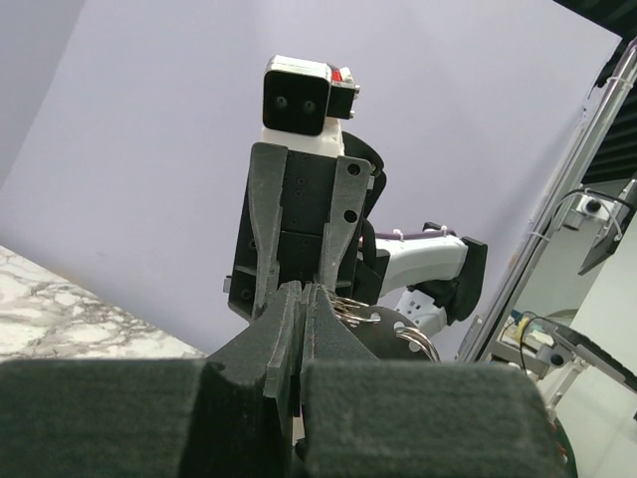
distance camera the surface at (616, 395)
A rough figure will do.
104 inches
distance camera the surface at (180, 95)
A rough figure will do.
31 inches
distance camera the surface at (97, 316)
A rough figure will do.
29 inches
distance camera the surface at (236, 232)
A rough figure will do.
32 inches
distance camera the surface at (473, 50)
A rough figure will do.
30 inches
